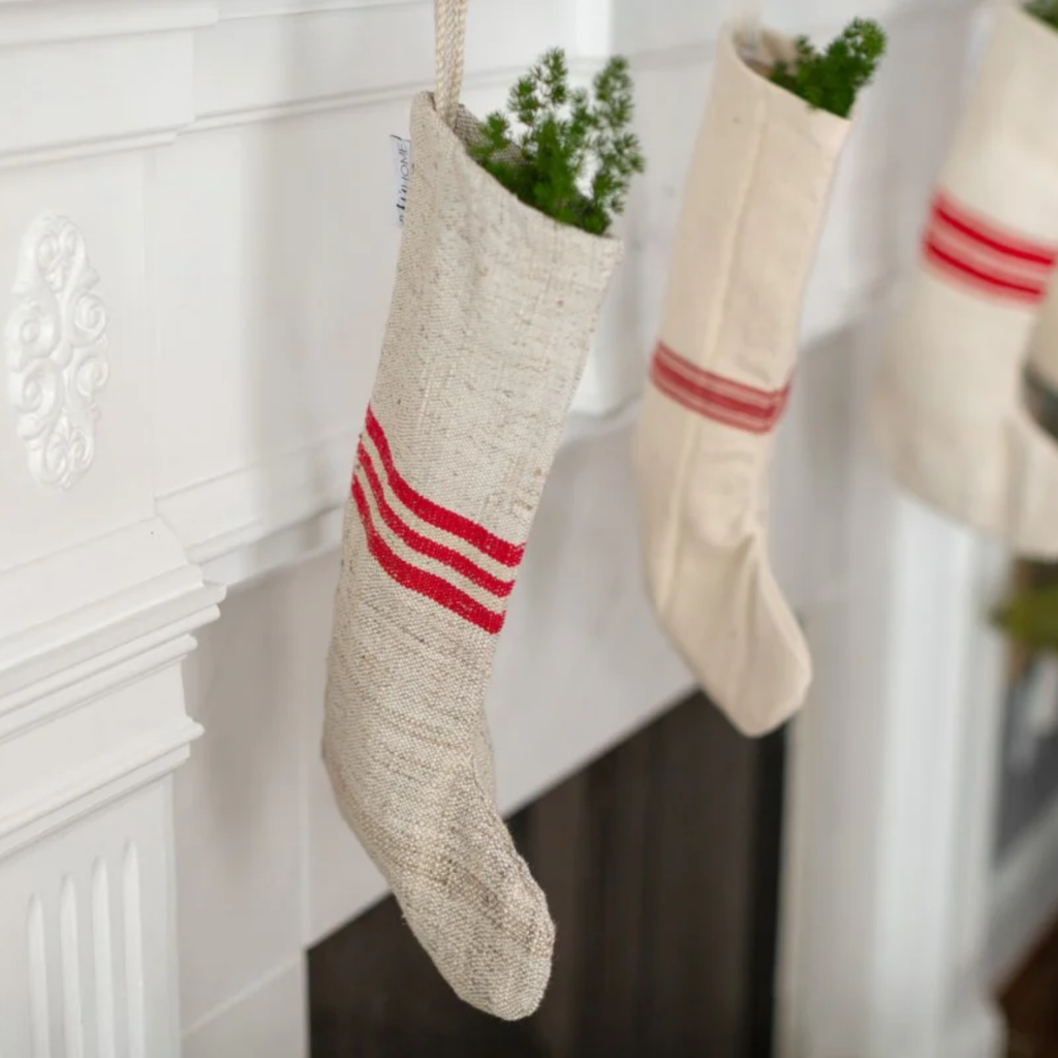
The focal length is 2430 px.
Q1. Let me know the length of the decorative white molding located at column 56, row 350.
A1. ~0.4 feet

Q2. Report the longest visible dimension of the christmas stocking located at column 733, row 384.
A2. ~1.4 feet

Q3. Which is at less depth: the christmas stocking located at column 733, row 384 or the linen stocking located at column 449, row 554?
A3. the linen stocking

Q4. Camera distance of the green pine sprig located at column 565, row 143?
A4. ~4.1 feet

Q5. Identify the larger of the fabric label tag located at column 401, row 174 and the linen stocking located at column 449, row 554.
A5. the linen stocking

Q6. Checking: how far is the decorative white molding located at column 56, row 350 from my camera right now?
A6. ~3.9 feet

